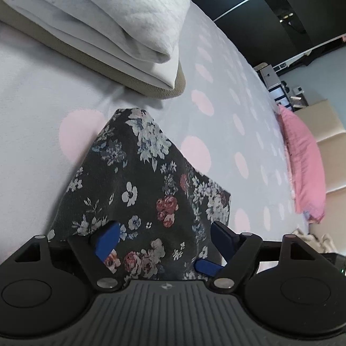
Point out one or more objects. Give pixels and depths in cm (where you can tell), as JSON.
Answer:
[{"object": "dark floral garment", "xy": [143, 176]}, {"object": "beige padded headboard", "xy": [343, 160]}, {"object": "pink pillow", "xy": [303, 165], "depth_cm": 92.0}]

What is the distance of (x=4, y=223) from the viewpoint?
10.6 centimetres

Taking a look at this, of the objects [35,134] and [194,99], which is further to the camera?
[194,99]

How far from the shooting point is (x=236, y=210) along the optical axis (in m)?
0.361

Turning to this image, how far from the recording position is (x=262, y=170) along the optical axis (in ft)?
1.824

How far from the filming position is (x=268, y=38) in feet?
5.142

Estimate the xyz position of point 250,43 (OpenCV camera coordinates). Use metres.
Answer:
(0.837, -1.382, 1.680)

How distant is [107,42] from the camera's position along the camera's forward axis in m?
0.161

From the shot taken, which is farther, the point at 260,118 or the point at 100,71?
the point at 260,118

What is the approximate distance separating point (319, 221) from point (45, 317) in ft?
4.465

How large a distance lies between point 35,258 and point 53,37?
0.218m

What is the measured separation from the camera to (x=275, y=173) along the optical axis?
0.680m

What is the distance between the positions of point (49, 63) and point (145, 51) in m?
0.110

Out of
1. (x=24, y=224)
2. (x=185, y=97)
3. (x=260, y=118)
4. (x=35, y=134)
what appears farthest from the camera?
(x=260, y=118)

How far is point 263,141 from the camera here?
0.678 m

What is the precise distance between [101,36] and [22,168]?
0.145m

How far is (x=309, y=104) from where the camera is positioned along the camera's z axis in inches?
57.79

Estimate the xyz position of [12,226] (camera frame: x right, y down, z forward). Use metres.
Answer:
(-0.122, 0.040, 0.110)
